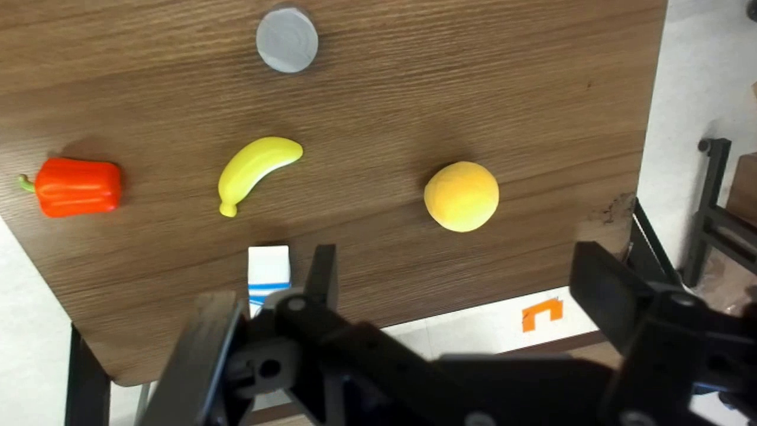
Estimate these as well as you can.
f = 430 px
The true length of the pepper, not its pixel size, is 8.6 cm.
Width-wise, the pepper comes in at 4.8 cm.
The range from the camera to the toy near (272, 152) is 38.8 cm.
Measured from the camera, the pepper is 36.5 cm away.
